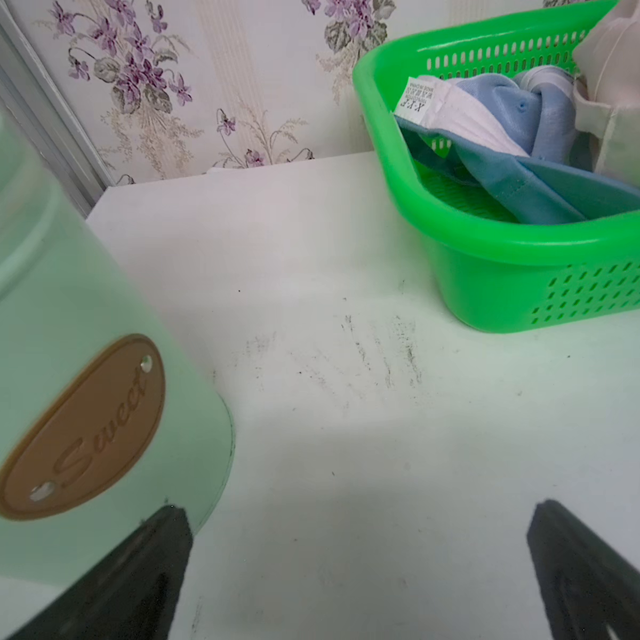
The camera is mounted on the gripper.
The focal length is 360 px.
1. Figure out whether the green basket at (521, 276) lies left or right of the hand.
right
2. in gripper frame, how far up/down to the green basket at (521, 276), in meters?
0.029 meters up
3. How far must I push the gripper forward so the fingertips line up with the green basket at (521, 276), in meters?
about 0.090 meters
